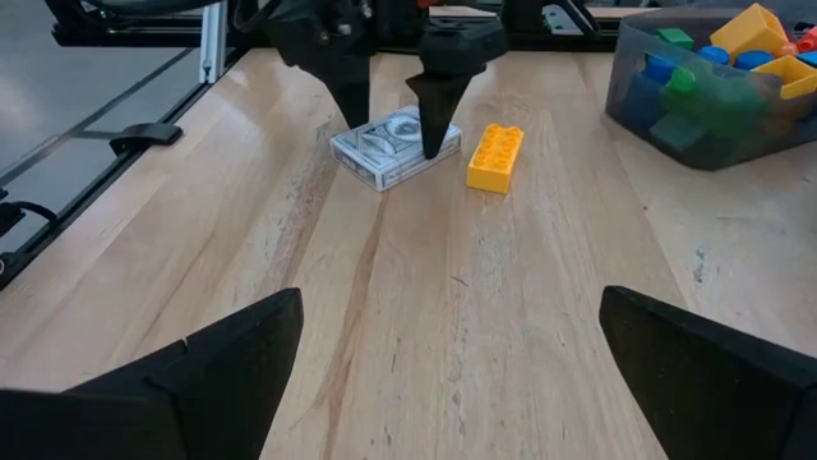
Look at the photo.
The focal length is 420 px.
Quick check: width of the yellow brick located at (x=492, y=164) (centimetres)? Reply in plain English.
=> I'd put it at 3.2 centimeters.
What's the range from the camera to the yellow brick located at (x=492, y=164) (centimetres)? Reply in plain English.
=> 31.2 centimeters from the camera.
